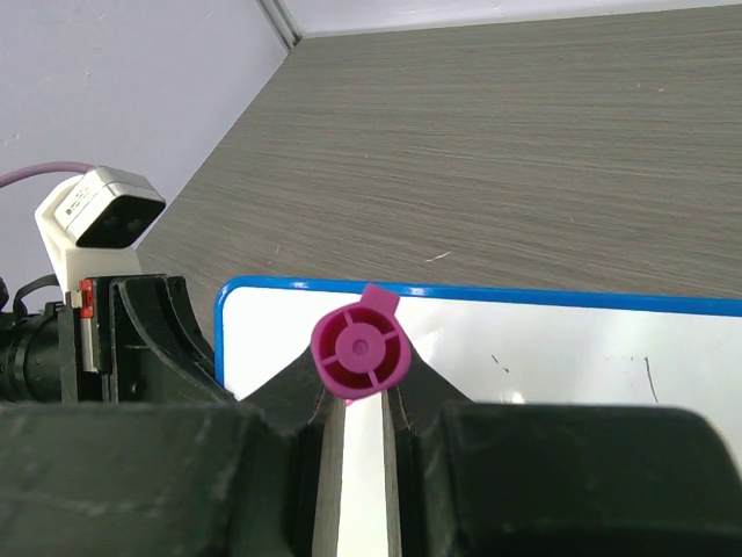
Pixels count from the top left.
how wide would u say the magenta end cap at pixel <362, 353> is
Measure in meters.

0.017 meters

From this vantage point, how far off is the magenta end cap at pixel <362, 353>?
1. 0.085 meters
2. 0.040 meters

1

